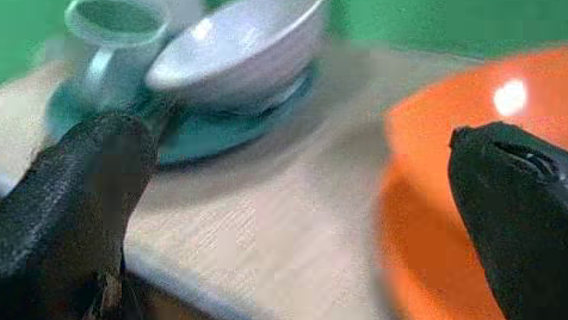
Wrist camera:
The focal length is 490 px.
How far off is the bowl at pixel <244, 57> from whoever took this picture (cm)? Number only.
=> 31.1
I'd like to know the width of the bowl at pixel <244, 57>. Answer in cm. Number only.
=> 12.5
